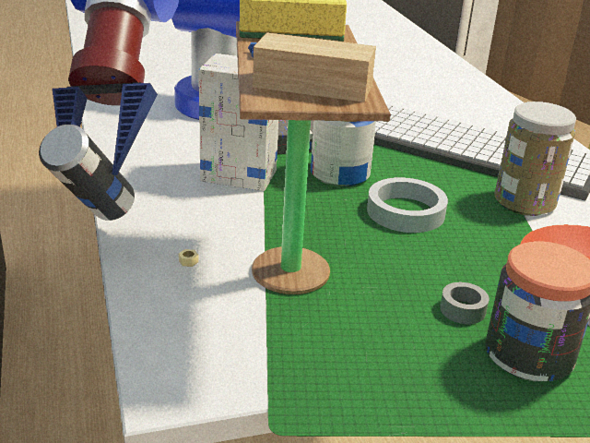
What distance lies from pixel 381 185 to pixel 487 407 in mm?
375

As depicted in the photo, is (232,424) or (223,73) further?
(223,73)

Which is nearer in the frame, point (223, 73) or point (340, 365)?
point (340, 365)

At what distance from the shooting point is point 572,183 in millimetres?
1042

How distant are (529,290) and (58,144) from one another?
0.473 metres

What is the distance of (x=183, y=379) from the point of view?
700 millimetres

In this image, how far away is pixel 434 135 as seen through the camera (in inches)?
45.53

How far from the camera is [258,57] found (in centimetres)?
65.2

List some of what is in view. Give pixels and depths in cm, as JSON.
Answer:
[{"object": "box", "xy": [231, 137], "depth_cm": 98.4}]

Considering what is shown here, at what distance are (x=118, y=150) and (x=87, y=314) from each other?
1.347 m

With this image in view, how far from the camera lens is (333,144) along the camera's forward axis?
39.39 inches

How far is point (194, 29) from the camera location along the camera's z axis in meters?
1.161

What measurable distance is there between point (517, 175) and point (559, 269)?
0.301 m

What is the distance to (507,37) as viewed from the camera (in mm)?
3659

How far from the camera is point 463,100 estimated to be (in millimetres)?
1334

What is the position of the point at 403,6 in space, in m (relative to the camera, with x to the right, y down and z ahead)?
(0.345, -0.682, 2.473)

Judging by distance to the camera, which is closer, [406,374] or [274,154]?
[406,374]

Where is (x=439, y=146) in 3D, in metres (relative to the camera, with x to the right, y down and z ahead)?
(0.209, -0.109, 1.123)
